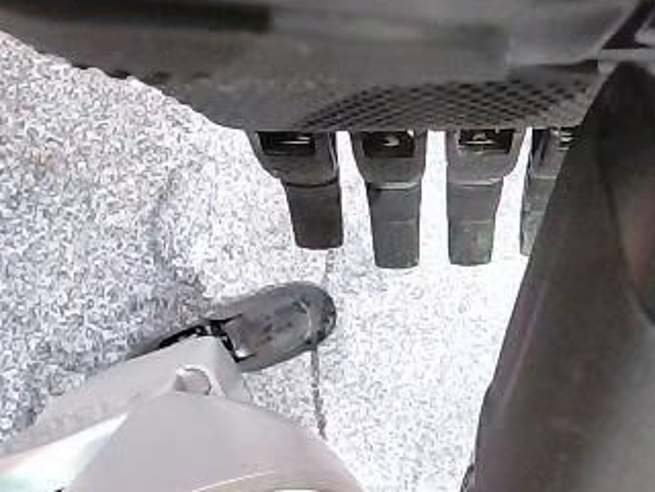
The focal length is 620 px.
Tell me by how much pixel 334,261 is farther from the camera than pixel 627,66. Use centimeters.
56.2

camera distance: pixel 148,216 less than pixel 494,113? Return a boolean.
false

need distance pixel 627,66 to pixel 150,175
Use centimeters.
59.3

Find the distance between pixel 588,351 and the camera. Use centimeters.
5.7

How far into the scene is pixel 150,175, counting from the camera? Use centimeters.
61.9

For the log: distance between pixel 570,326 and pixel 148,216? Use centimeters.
58.5

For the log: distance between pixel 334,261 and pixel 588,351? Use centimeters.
56.4

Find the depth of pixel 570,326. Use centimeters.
5.9

